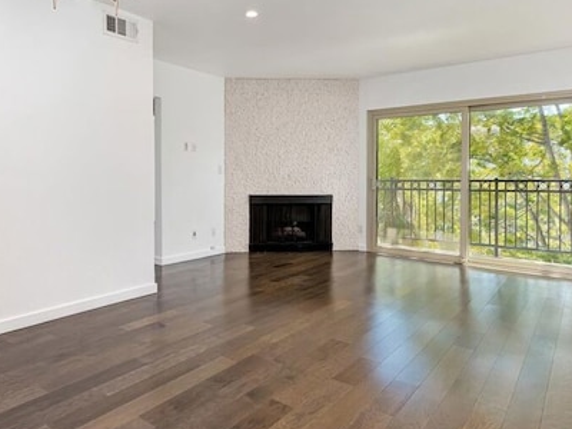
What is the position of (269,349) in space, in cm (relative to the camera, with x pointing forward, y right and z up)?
(269, -12, -85)

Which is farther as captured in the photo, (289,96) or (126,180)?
(289,96)

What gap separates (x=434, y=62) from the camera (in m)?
5.29

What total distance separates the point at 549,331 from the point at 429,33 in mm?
2808

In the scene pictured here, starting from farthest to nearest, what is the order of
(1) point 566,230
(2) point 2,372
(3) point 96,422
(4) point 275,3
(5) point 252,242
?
(5) point 252,242 > (1) point 566,230 > (4) point 275,3 > (2) point 2,372 > (3) point 96,422

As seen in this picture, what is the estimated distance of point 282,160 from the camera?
6139 mm

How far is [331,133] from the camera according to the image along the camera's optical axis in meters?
6.20

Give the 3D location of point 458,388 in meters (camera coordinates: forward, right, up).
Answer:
(2.36, 0.88, -0.90)

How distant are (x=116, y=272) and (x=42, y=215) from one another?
0.84 metres

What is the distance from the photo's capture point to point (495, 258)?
5.59 meters

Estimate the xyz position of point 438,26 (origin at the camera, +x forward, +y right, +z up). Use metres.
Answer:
(3.96, 1.42, 1.79)

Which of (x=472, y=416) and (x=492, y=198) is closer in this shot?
(x=472, y=416)

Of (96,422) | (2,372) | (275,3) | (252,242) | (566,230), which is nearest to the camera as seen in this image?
(96,422)

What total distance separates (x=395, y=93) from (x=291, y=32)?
8.07ft

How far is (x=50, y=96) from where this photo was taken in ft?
9.36

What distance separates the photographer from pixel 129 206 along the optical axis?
3.53 meters

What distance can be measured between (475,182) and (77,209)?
187 inches

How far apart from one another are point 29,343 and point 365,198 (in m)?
4.80

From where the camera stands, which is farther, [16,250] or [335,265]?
[335,265]

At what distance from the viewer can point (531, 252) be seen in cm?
541

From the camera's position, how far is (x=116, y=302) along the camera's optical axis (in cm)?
347

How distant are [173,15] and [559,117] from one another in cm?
442

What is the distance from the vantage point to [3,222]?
267 centimetres
